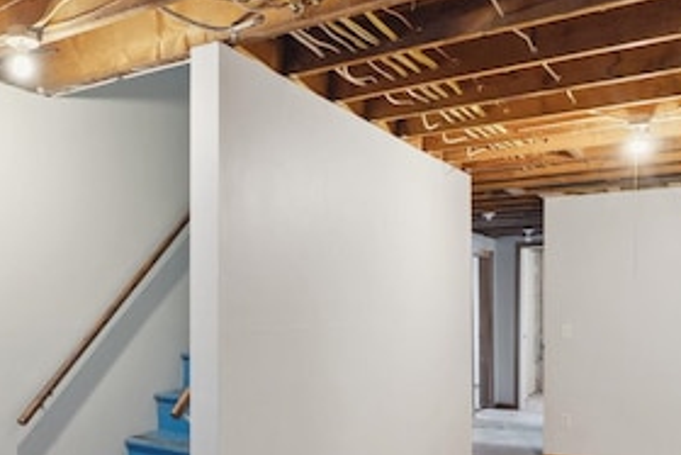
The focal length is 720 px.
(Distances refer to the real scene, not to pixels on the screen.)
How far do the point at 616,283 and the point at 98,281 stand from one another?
433cm

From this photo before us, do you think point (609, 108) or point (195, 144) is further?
point (609, 108)

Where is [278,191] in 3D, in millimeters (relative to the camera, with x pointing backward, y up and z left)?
(-2856, 136, 256)

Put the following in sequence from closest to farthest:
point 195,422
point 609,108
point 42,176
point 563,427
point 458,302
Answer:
point 195,422 < point 42,176 < point 609,108 < point 458,302 < point 563,427

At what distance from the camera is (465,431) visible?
193 inches

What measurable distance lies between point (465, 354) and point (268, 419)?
252 cm

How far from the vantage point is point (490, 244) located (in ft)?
31.1

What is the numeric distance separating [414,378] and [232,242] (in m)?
1.90

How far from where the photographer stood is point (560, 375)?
6.17m

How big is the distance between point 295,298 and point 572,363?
3902mm

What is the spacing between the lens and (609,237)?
6225 millimetres

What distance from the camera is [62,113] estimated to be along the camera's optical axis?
126 inches

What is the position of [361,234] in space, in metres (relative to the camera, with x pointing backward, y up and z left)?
(-3.54, -0.05, -0.08)

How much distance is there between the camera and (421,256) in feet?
14.1

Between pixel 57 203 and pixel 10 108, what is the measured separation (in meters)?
0.45

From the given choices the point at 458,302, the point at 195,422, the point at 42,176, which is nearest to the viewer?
the point at 195,422

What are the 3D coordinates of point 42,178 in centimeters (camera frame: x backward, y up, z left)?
(-305, 22, 132)

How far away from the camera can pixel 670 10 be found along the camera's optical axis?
3.06 meters

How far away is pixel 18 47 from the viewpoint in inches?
102

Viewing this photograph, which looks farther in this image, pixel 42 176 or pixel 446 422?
pixel 446 422

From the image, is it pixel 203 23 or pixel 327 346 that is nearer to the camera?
pixel 203 23

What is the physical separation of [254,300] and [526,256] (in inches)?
320

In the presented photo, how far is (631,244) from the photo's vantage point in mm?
6147
